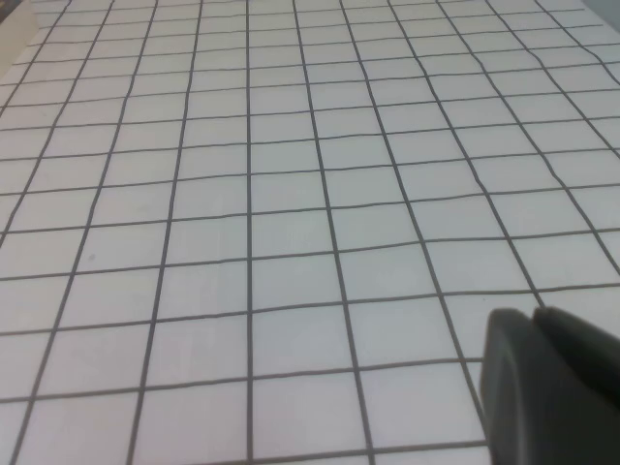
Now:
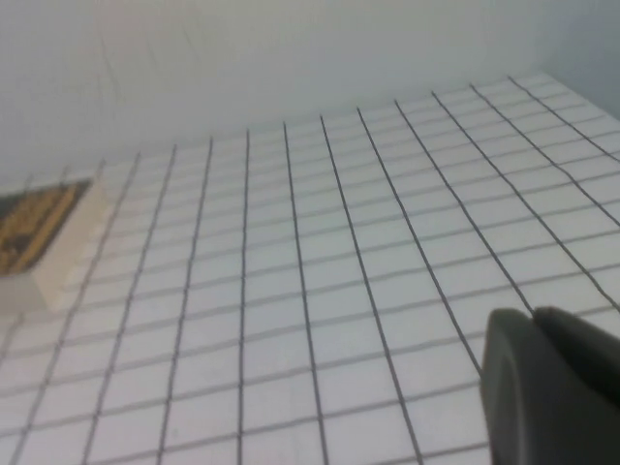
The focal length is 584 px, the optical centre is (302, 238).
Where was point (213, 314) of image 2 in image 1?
[146, 152]
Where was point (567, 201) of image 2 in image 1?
[529, 87]
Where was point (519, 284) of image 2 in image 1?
[468, 159]
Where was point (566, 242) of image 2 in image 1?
[521, 125]
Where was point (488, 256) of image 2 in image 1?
[442, 129]
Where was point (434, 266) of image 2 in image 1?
[386, 133]
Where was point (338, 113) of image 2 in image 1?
out of view
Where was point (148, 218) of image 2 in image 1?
[83, 48]
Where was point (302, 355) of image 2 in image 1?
[237, 201]
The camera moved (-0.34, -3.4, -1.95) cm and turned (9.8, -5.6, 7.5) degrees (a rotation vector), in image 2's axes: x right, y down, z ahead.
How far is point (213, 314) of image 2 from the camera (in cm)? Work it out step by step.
Match in image 1: (146, 152)
Lens distortion: small
With the camera's turn undone = (146, 152) rotated by (-9.8, 5.6, -7.5) degrees = (204, 270)
Shift in y = 270 - 314 = -44 px
Pixels from centre = 270 - 238 = 32 px
Depth = (focal length × move down - pixels from centre × move ahead) / shift = (584 × (-3.4) - 32 × (-1.95)) / (-44) = (-1985.6 - (-62.4)) / (-44) = -1923.2 / (-44) = 43.7 cm
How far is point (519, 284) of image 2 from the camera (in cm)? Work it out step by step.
Match in image 1: (468, 159)
Lens distortion: small
With the camera's turn undone = (468, 159) rotated by (-9.8, 5.6, -7.5) degrees = (524, 233)
Shift in y = 233 - 284 = -51 px
Pixels from centre = 233 - 238 = -5 px
Depth = (focal length × move down - pixels from centre × move ahead) / shift = (584 × (-3.4) - (-5) × (-1.95)) / (-51) = (-1985.6 - 9.75) / (-51) = -1995.35 / (-51) = 39.1 cm
